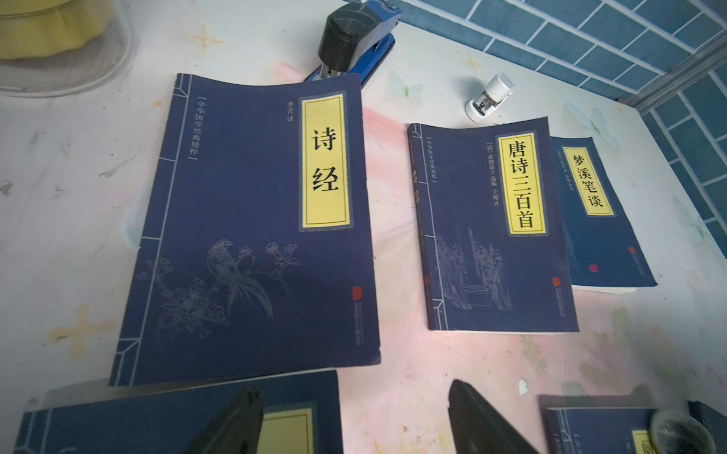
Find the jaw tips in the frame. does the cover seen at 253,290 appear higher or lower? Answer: Higher
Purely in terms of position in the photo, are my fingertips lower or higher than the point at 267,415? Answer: Higher
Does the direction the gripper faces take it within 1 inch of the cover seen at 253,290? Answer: No
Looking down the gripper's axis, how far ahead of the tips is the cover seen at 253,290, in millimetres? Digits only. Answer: 55
